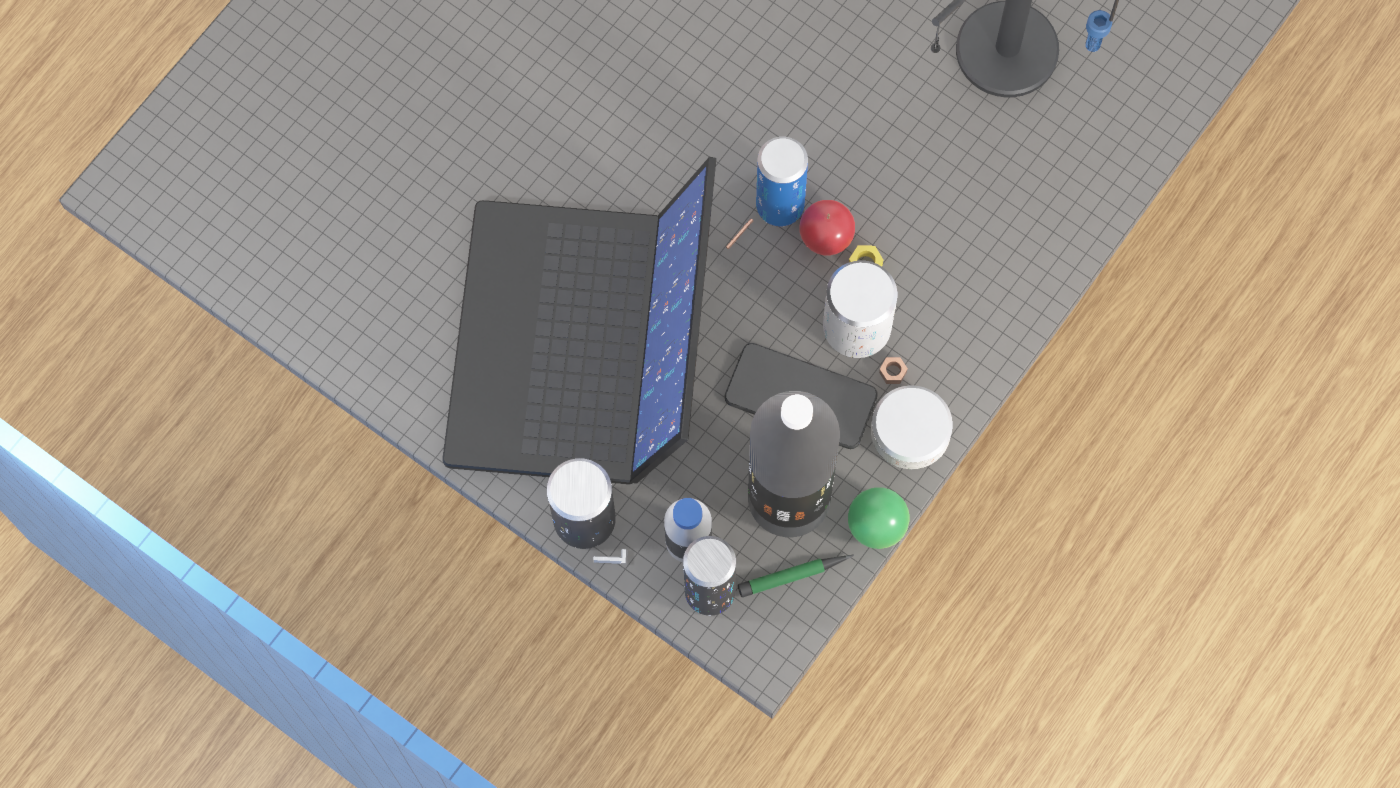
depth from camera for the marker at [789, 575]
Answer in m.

Roughly 2.87 meters

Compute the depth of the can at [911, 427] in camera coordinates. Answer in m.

Roughly 2.89 meters

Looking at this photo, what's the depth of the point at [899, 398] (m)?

Roughly 2.90 meters

